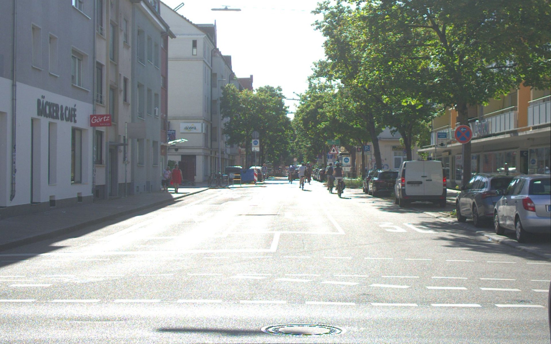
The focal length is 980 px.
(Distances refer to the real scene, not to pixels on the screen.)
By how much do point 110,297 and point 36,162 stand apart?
741 inches

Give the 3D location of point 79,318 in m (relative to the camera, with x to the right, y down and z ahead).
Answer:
(-1.92, 1.47, 9.71)

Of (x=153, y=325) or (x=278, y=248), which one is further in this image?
(x=278, y=248)

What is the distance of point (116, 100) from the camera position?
140ft

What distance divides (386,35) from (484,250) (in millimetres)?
12486

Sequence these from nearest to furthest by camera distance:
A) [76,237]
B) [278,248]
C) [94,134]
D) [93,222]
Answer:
[278,248]
[76,237]
[93,222]
[94,134]

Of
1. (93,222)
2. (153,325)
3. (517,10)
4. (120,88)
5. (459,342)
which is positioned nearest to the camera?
(459,342)

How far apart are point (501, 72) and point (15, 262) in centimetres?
2057

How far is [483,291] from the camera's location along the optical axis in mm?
12549

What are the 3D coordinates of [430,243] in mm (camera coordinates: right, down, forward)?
(3390, 1609, 21268)

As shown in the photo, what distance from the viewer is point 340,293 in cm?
1217

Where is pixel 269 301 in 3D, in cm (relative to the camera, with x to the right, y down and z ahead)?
(-5, 150, 1115)

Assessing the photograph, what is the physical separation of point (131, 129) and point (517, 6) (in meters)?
22.3

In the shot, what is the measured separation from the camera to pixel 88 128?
37815mm

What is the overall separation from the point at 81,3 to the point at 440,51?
43.1 feet

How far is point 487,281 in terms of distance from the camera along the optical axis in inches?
544

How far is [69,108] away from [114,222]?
5631mm

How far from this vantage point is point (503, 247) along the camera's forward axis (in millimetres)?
20908

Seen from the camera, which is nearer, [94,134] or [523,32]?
[523,32]

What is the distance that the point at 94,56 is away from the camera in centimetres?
3823

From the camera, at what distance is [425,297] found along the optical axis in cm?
1175

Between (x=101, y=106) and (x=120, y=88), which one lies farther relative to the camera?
(x=120, y=88)

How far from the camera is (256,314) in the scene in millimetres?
9941
